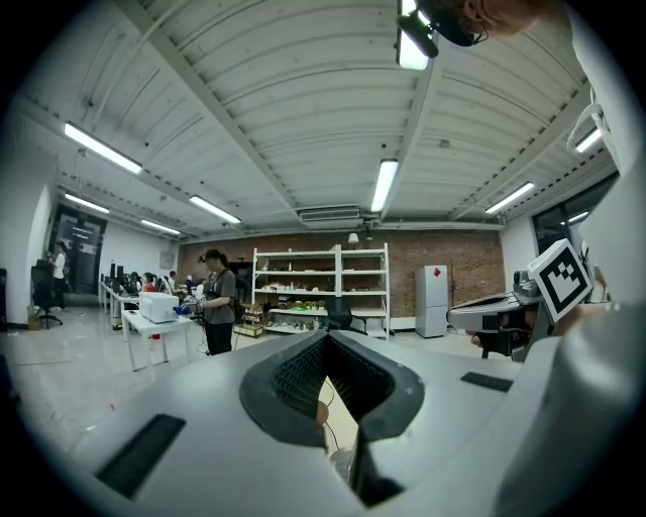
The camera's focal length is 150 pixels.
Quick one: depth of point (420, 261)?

About 3322mm.

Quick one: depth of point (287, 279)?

About 3651mm.

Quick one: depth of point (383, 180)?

About 1744mm.

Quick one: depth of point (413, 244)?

About 3417mm.

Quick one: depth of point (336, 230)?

About 3796mm.

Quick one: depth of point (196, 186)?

About 2131mm.

